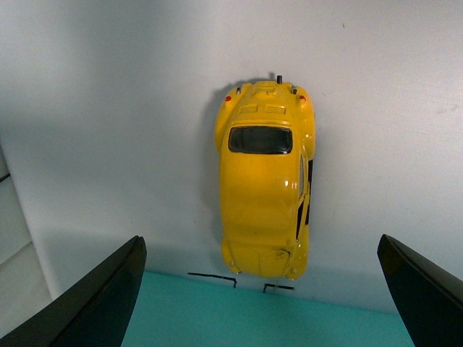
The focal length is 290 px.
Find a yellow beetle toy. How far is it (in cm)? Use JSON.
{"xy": [267, 181], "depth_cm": 11.1}
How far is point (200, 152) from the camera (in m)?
0.153
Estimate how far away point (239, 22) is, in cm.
12.5
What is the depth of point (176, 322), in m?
0.162
